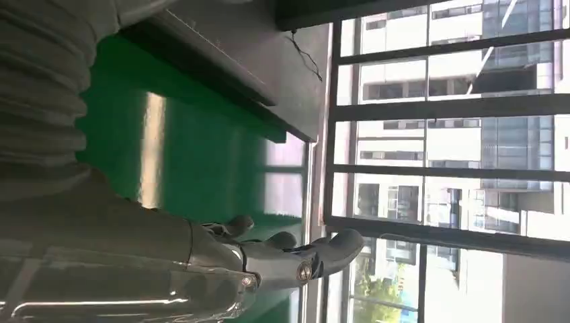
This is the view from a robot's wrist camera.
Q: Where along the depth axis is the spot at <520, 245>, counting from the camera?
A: Roughly 2.263 m from the viewpoint.
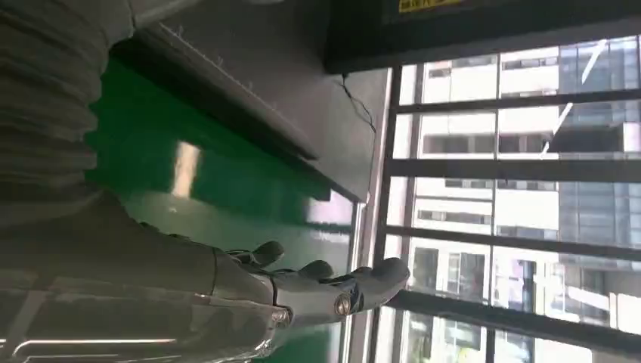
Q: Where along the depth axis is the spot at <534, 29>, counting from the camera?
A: Roughly 0.414 m from the viewpoint.
